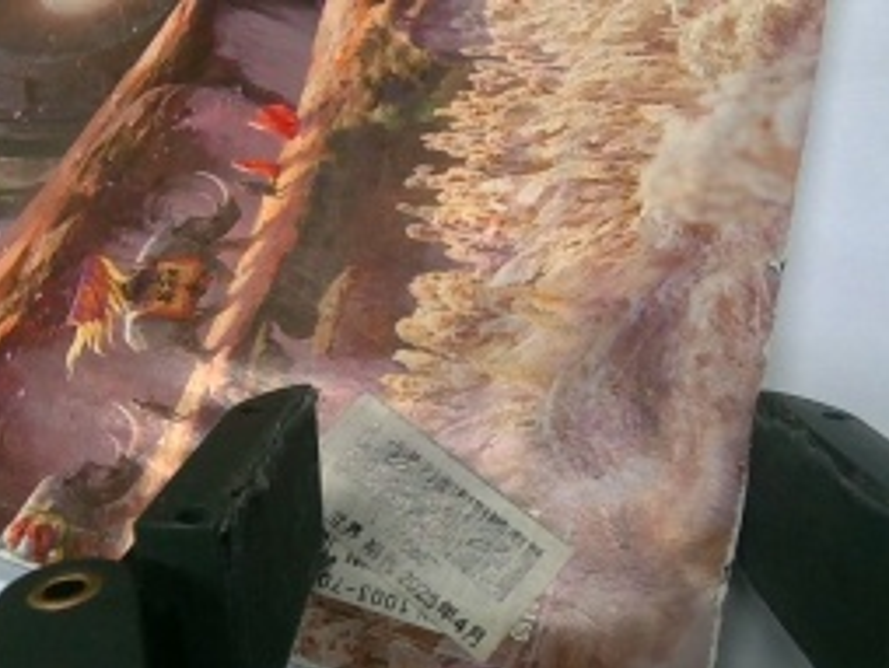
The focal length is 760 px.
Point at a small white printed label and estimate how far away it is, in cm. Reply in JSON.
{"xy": [439, 522], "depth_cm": 9.8}
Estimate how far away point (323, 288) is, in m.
0.12
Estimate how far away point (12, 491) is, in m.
0.10
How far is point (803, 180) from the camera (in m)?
0.14
